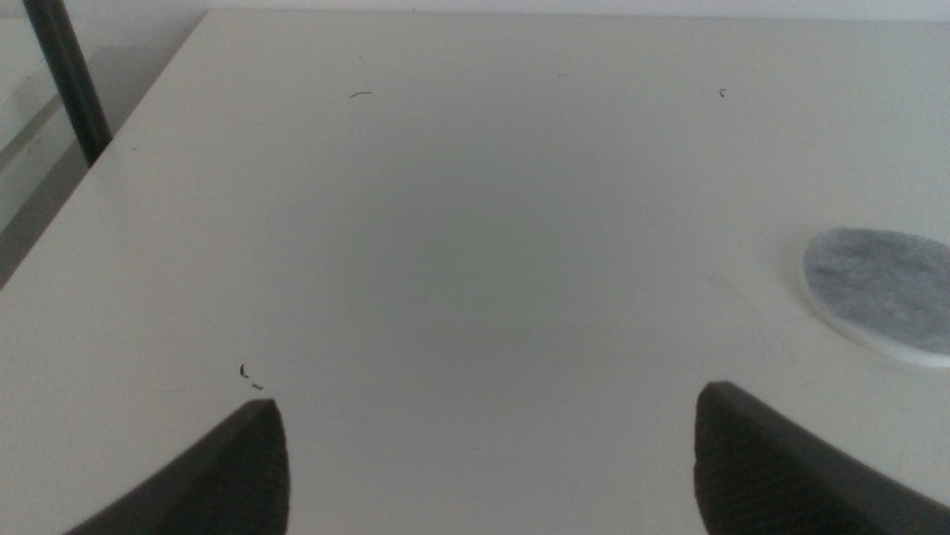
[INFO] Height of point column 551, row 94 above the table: 0.0 centimetres
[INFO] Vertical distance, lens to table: 21.4 centimetres
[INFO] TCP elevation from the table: 11.3 centimetres
